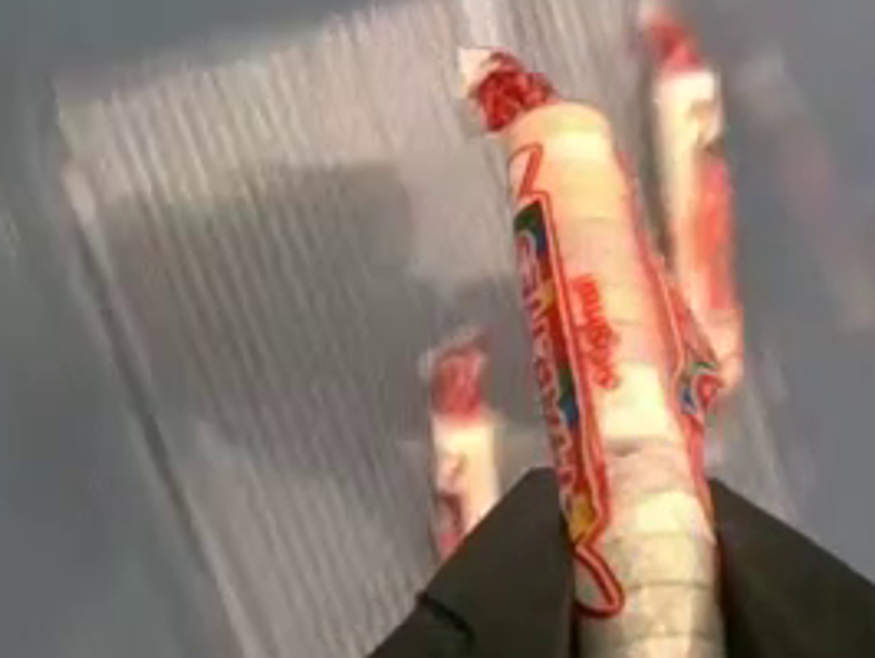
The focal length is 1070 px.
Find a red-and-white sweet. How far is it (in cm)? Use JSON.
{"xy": [623, 383], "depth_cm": 9.1}
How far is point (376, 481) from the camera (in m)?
0.213
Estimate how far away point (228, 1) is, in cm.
19.8
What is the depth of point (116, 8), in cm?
19.4
